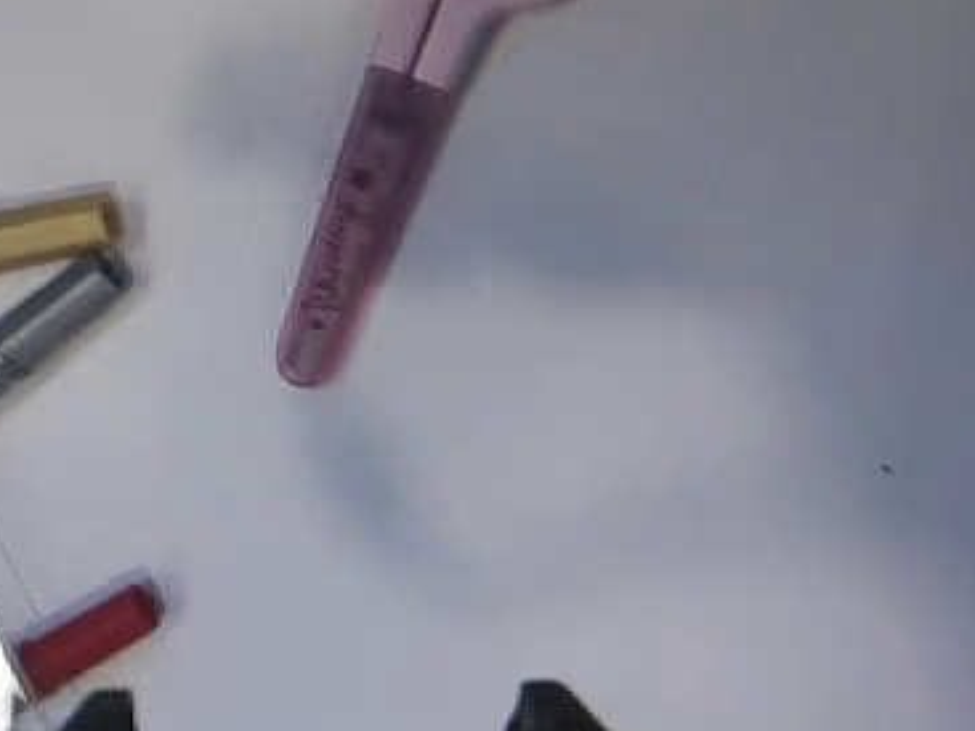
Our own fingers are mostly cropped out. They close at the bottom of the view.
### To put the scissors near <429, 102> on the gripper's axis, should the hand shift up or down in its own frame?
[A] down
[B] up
[B] up

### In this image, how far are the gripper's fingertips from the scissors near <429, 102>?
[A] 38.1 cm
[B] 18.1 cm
[B] 18.1 cm

